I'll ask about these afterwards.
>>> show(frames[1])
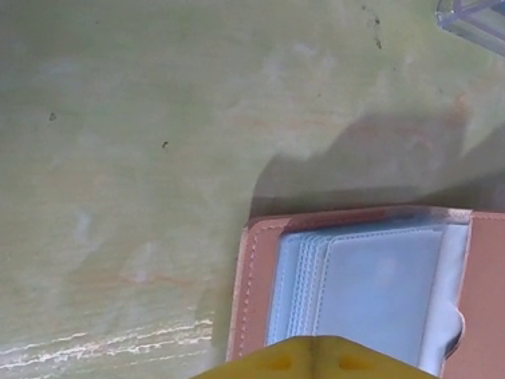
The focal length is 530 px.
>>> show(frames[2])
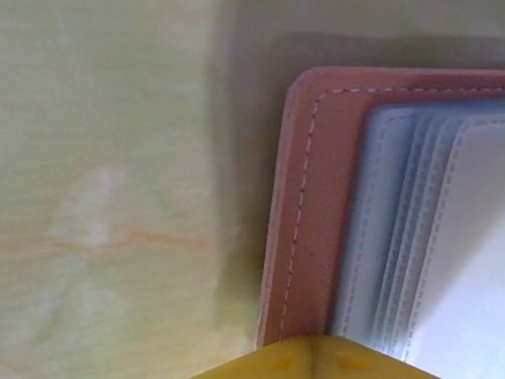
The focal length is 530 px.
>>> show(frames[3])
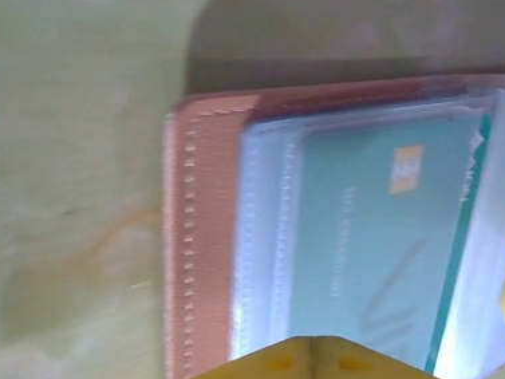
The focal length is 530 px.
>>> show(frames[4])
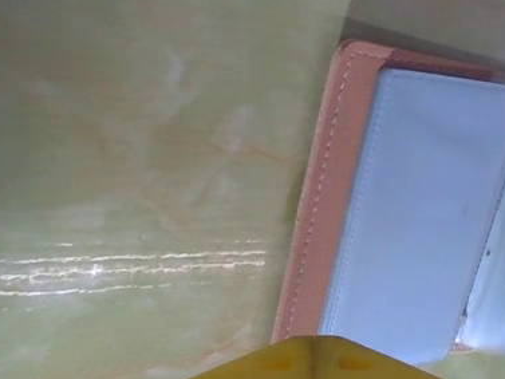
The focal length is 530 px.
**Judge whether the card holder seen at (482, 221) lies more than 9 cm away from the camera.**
Yes.

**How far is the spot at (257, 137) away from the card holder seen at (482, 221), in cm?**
8.3

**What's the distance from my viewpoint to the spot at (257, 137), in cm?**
12.9

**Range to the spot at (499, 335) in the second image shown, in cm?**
10.3

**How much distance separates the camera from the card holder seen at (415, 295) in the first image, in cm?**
19.1

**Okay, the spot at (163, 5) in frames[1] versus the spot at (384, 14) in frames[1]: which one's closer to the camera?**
spot at (163, 5) in frames[1]

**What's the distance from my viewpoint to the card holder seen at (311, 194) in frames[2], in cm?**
7.9

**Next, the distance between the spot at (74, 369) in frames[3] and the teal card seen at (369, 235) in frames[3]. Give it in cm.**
6.4

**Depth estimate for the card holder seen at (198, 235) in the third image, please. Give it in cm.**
9.8

